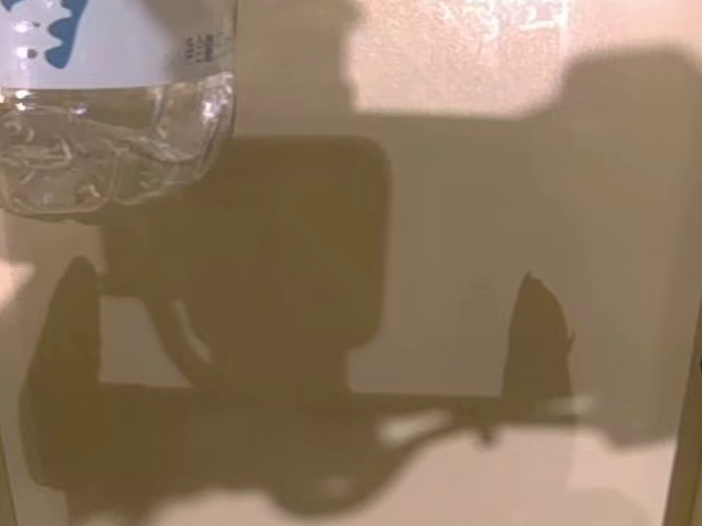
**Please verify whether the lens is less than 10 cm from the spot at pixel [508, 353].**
No

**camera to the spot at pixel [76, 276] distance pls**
22 cm

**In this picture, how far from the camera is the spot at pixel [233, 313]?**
23 cm

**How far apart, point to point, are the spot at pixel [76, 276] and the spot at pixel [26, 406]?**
4 cm

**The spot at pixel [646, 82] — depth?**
21 cm

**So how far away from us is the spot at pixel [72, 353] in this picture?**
23 cm

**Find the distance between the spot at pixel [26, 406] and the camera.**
23 cm

